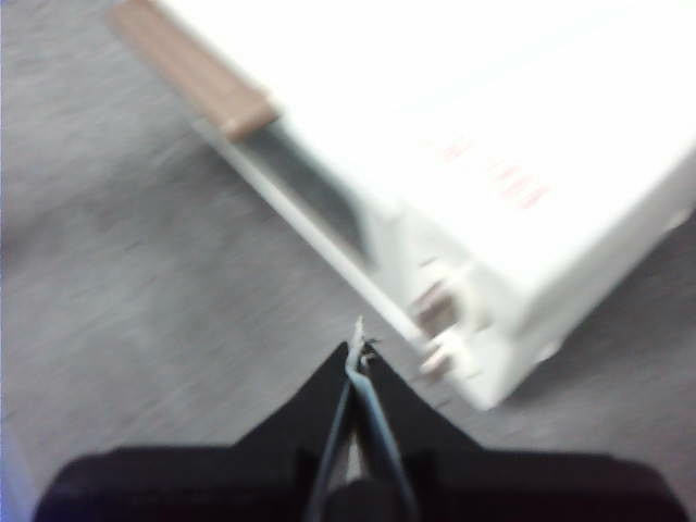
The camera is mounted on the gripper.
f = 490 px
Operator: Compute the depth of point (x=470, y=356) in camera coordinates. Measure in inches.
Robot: 9.6 in.
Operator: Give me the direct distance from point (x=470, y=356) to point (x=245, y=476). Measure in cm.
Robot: 20.5 cm.
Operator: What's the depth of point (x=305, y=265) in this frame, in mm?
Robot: 400 mm.
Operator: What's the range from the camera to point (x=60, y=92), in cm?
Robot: 55.0 cm.
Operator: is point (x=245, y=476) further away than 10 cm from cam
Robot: No.
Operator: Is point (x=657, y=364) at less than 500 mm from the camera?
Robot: Yes.
